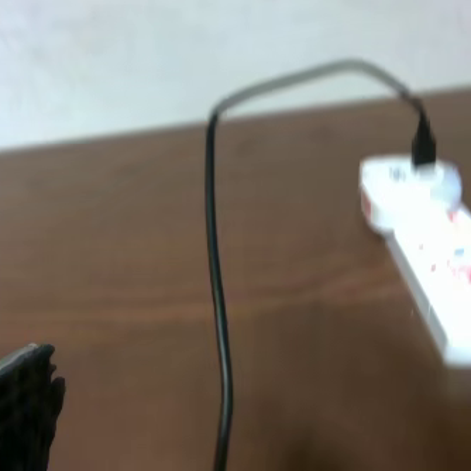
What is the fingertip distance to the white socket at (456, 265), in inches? 9.2
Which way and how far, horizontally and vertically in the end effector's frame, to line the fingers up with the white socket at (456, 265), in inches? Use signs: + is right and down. (4.7, 3.2)
